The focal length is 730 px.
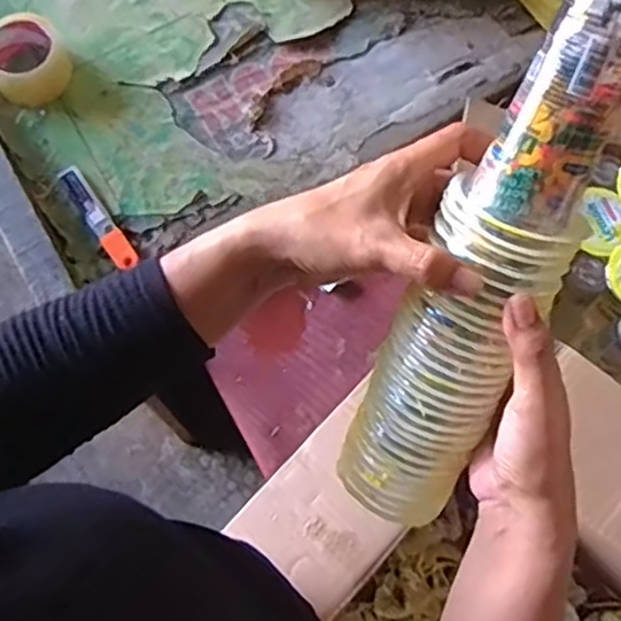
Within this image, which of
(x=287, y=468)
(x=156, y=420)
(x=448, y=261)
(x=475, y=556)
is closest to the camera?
(x=448, y=261)

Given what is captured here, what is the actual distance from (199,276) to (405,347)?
0.402 feet

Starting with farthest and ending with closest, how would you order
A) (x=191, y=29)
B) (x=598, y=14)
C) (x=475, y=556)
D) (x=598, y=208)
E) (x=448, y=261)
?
(x=191, y=29) → (x=598, y=208) → (x=475, y=556) → (x=448, y=261) → (x=598, y=14)

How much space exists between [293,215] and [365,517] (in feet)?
1.109

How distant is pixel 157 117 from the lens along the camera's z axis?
0.866 metres

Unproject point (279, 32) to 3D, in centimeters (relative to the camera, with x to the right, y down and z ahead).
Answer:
(-3.8, -34.2, 89.8)

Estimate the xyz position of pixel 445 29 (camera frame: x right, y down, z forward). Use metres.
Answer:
(0.166, -0.344, 0.897)

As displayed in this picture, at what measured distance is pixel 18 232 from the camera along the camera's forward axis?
782 millimetres

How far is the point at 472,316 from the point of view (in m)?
0.384

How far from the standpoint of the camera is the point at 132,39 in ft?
2.940

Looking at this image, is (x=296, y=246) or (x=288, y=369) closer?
(x=296, y=246)

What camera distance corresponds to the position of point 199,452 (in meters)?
1.449

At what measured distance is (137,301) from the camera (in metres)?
0.400

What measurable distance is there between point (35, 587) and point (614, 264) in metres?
0.613

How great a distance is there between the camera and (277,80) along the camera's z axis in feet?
2.877

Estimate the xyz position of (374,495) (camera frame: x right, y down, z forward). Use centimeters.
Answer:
(3.9, 11.2, 44.2)

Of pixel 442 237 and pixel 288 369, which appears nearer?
pixel 442 237

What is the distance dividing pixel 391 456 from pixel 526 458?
0.087 metres

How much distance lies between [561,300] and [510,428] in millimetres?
401

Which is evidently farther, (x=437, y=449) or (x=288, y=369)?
(x=288, y=369)

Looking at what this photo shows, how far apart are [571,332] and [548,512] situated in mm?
453

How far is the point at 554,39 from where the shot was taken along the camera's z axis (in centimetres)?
32.9

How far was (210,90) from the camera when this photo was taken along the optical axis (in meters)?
0.877
